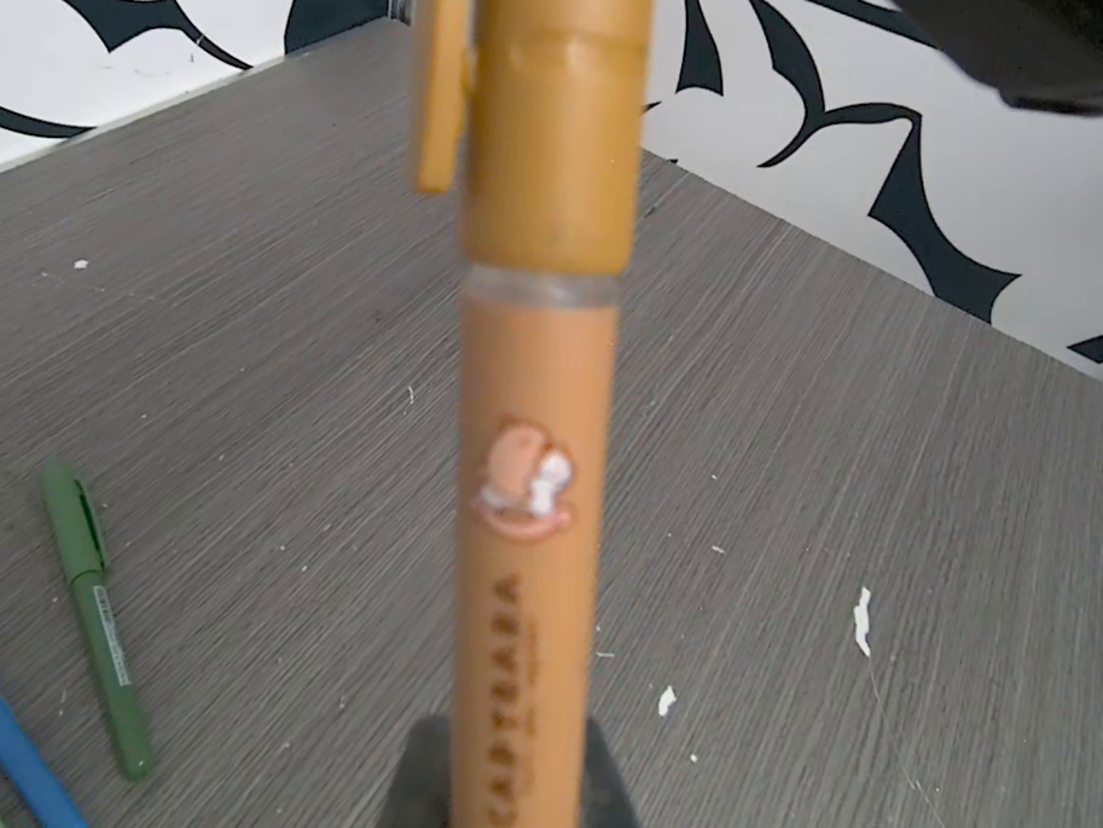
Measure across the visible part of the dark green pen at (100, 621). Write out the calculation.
Real span: about 13.6 cm
Edge pixels: (58, 463), (142, 777)
Span in the image = sqrt((142 - 58)^2 + (777 - 463)^2) = 325 px
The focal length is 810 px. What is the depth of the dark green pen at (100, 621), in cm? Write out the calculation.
Depth = focal length * real span / span in the image = 810 * 13.6 / 325 = 33.9 cm
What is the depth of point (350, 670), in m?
0.332
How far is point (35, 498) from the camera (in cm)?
36.6
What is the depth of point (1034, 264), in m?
0.601
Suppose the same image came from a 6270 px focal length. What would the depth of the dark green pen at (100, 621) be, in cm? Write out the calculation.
Depth = focal length * real span / span in the image = 6270 * 13.6 / 325 = 262.4 cm
